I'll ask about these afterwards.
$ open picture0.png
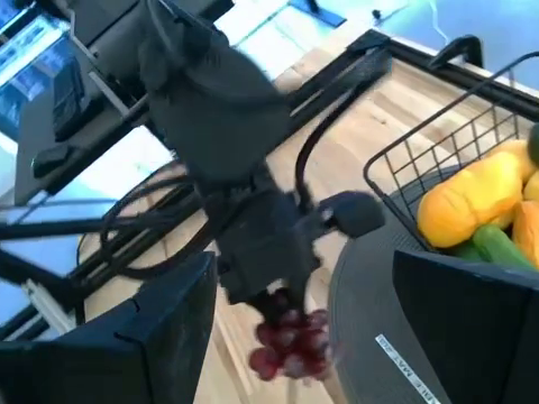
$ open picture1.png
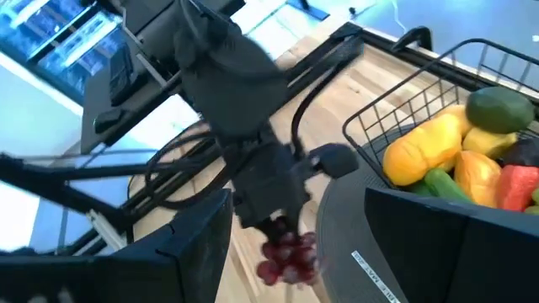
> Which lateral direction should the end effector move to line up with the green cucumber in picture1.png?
right
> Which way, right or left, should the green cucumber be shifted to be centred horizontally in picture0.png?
left
